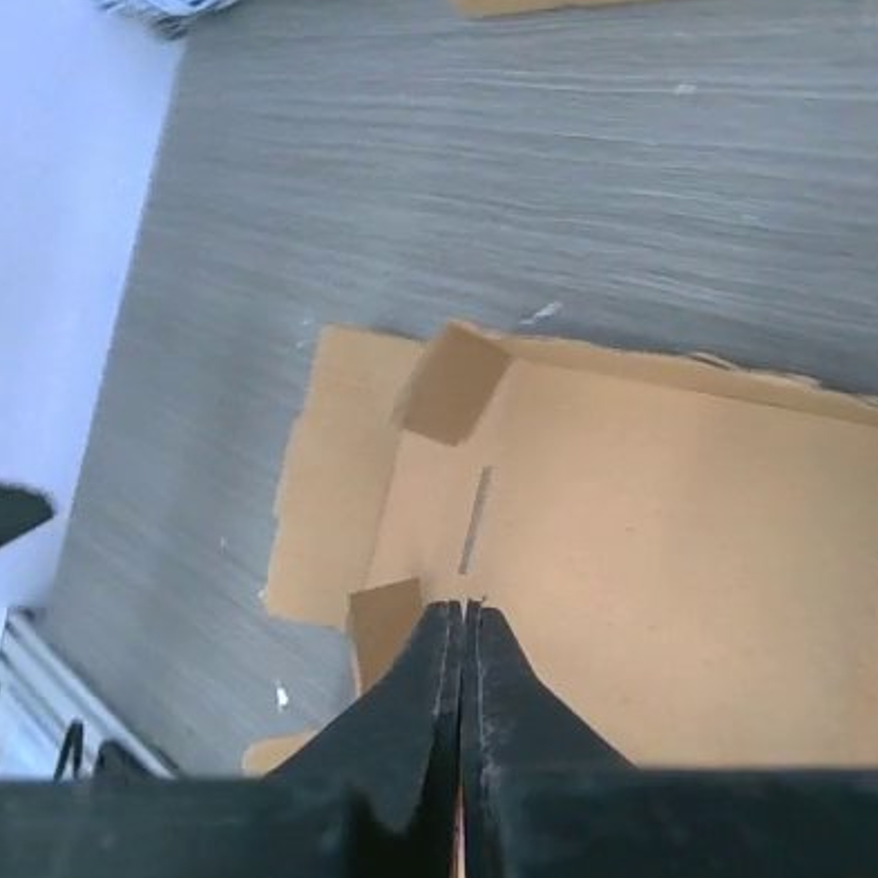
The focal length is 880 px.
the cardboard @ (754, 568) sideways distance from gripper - 4.8 in to the right
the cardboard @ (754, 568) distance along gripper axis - 5.4 in
